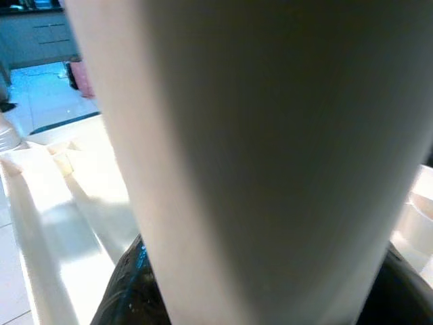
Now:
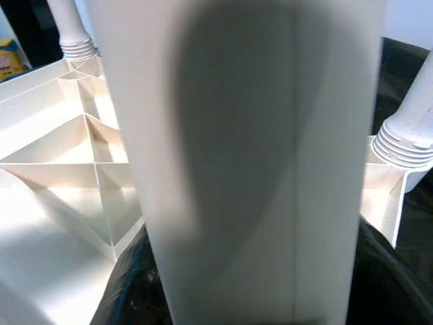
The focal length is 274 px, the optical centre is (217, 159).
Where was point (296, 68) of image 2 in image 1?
out of view
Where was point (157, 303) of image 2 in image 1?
on the gripper
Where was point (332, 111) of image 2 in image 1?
out of view
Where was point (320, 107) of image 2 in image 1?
out of view
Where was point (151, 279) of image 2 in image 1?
on the gripper
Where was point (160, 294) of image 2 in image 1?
on the gripper
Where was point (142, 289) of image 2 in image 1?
on the gripper
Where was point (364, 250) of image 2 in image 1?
on the gripper
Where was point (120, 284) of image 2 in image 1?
on the gripper
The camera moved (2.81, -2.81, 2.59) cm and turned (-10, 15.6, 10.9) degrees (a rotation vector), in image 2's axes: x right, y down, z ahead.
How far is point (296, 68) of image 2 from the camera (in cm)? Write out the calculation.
Same point in image 1: out of view, so can't triangulate
Depth ≈ 4.0 cm
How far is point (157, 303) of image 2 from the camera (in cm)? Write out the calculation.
Same point in image 1: it moves with the camera, so can't triangulate
Depth ≈ 6.0 cm
